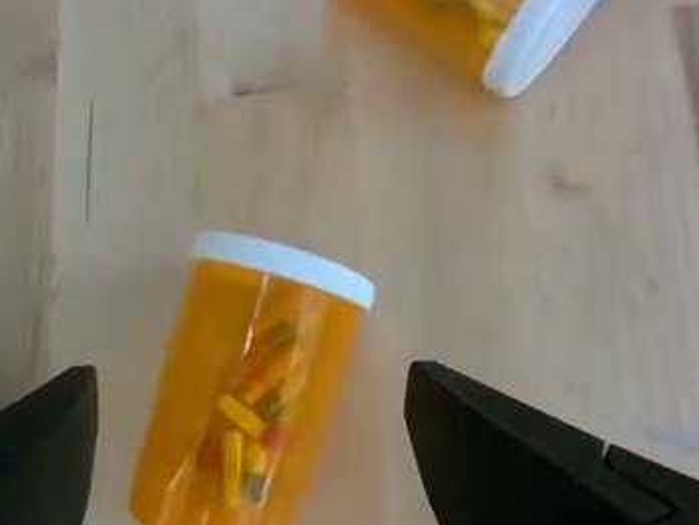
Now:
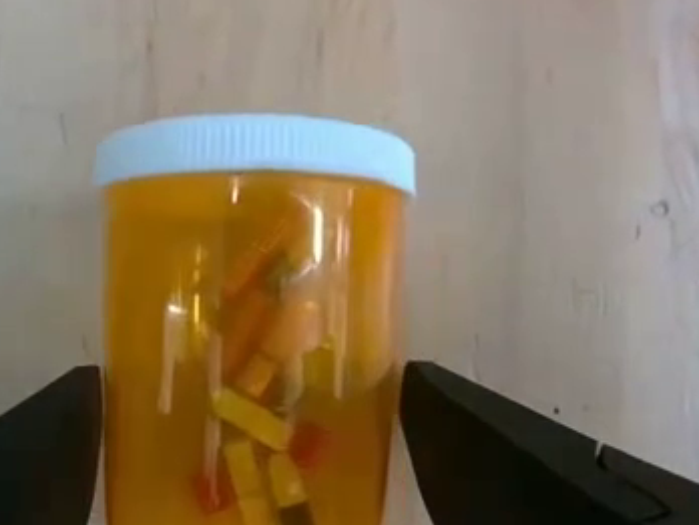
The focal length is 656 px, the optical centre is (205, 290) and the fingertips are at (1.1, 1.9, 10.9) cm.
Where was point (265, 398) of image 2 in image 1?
[256, 405]
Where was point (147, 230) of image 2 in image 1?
[214, 288]
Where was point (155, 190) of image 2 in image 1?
[221, 268]
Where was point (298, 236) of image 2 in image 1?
[294, 317]
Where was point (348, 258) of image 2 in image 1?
[320, 337]
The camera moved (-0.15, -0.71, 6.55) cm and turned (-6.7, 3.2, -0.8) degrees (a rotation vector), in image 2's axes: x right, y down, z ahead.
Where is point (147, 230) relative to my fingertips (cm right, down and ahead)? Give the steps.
Same point in image 1: (214, 288)
Lens distortion: too large to triangulate
Depth by eye ≈ 9.3 cm
Right of the camera = (x − centre x) × depth ÷ focal length = (147 − 205) × 9.3 ÷ 656 = -0.8 cm
Down from the camera = (y − centre y) × depth ÷ focal length = (230 − 290) × 9.3 ÷ 656 = -0.9 cm
Offset = (right, down, depth) − fingertips = (-0.8, -0.9, 9.3) − (1.1, 1.9, 10.9) = (-1.9, -2.8, -1.6) cm
Would the fingertips close on that exact spot? no
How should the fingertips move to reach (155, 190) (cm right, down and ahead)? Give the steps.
Same point in image 1: (221, 268)
Lens distortion: too large to triangulate
Depth by eye ≈ 9.2 cm
Right of the camera = (x − centre x) × depth ÷ focal length = (155 − 205) × 9.2 ÷ 656 = -0.7 cm
Down from the camera = (y − centre y) × depth ÷ focal length = (190 − 290) × 9.2 ÷ 656 = -1.4 cm
Offset = (right, down, depth) − fingertips = (-0.7, -1.4, 9.2) − (1.1, 1.9, 10.9) = (-1.8, -3.3, -1.7) cm
Would the fingertips close on that exact spot? no
